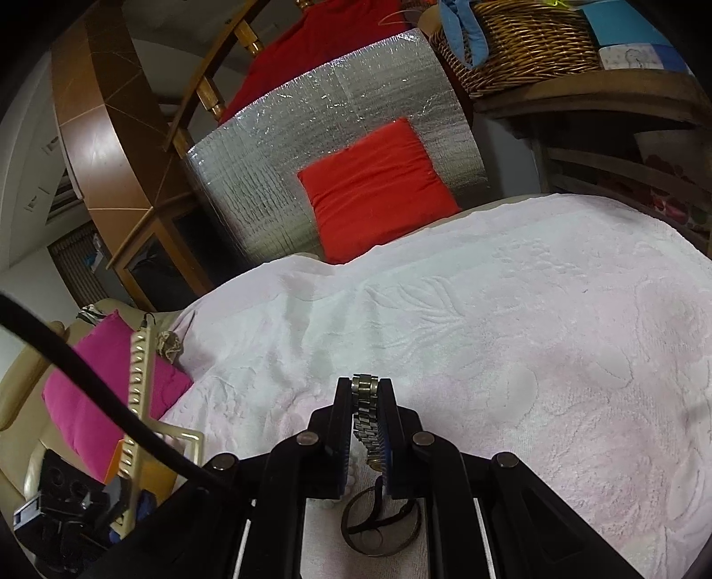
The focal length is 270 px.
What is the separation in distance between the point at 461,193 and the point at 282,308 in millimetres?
737

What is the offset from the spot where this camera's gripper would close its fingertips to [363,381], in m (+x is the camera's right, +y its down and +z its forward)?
(0.000, -0.006, -0.010)

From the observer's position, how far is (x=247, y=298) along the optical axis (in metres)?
0.599

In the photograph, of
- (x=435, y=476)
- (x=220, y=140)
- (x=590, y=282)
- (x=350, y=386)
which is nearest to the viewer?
(x=435, y=476)

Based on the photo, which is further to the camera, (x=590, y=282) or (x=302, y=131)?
(x=302, y=131)

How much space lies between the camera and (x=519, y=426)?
168 mm

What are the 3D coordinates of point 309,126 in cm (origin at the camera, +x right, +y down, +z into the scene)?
(-16.8, -62.3, 74.3)

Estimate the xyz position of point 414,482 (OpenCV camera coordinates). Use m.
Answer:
(0.016, 0.048, 0.067)

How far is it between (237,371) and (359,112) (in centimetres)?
82.8

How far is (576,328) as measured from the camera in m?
0.201

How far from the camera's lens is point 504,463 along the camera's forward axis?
65 millimetres

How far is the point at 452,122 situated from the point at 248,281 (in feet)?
2.617

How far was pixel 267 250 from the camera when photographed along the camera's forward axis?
102.9 centimetres

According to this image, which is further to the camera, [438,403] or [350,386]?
[438,403]

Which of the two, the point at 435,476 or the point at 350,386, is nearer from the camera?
the point at 435,476

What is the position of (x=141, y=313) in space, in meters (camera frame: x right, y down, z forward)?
(-0.835, -0.003, 0.800)

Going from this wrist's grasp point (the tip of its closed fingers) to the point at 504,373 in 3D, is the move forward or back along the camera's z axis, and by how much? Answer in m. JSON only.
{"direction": "forward", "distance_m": 0.080}

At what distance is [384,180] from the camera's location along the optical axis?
707mm

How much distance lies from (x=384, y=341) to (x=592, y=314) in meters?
0.238

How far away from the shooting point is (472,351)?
0.245 metres

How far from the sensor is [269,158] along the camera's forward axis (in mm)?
810

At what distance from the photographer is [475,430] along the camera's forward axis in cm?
18.5

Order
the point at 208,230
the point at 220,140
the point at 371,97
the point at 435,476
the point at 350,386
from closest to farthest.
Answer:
the point at 435,476 → the point at 350,386 → the point at 371,97 → the point at 220,140 → the point at 208,230

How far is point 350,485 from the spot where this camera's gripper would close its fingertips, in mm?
123

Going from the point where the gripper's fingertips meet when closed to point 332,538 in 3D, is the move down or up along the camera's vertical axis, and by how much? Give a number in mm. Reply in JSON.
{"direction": "down", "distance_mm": 138}

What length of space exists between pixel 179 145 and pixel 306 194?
2.091 ft

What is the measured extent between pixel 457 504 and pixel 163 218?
1.053m
